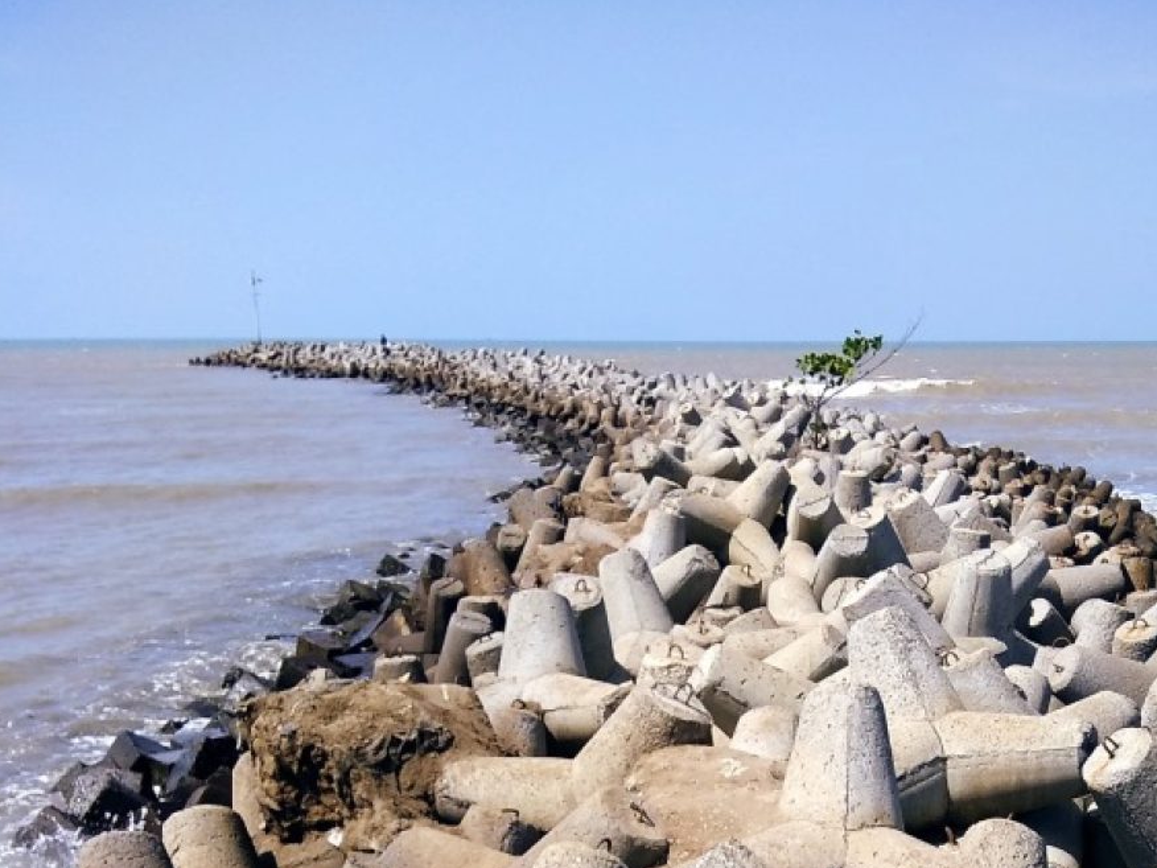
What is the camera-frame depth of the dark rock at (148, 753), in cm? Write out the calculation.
Opposite edges: (109, 746), (175, 764)
True size parallel to the image plane ~ 31.7 cm
Size in the image = sqrt((175 - 109)**2 + (764 - 746)**2) = 68 px
Focal length ~ 1330 px
Distance = focal length * true size / size in the image = 1330 * 31.7 / 68 = 620.0 cm
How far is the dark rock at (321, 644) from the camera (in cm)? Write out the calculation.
Opposite edges: (294, 646), (349, 646)
True size parallel to the image plane ~ 34.7 cm
Size in the image = 349 - 294 = 55 px
Distance = focal length * true size / size in the image = 1330 * 34.7 / 55 = 839.1 cm
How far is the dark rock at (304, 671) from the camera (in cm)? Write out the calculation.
Opposite edges: (274, 685), (333, 671)
True size parallel to the image plane ~ 33.5 cm
Size in the image = sqrt((333 - 274)**2 + (685 - 671)**2) = 61 px
Distance = focal length * true size / size in the image = 1330 * 33.5 / 61 = 730.4 cm
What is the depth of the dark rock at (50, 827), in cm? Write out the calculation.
Opposite edges: (13, 845), (78, 824)
True size parallel to the image plane ~ 29.3 cm
Size in the image = sqrt((78 - 13)**2 + (845 - 824)**2) = 68 px
Distance = focal length * true size / size in the image = 1330 * 29.3 / 68 = 573.1 cm
